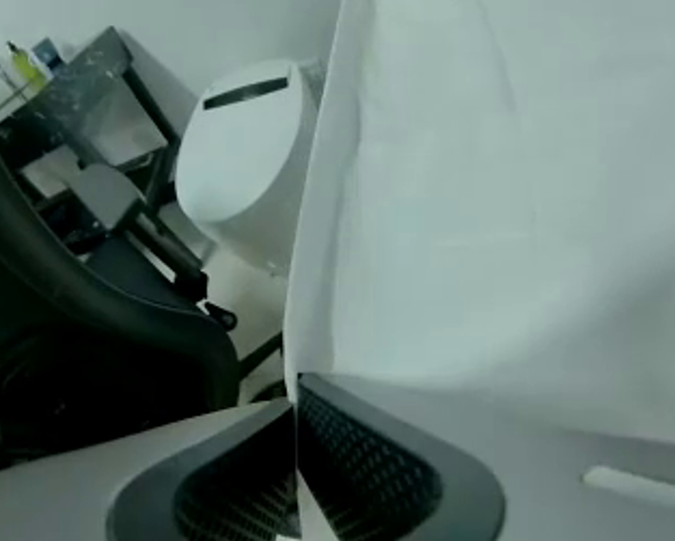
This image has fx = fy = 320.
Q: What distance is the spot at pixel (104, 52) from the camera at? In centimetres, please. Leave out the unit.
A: 71.1
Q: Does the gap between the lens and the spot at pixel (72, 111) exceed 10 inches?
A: Yes
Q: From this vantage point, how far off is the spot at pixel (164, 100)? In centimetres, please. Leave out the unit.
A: 103.5
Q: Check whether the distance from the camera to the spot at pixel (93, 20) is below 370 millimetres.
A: No
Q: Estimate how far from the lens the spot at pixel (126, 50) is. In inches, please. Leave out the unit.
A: 32.1
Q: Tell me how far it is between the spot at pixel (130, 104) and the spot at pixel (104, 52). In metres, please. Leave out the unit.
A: 0.280
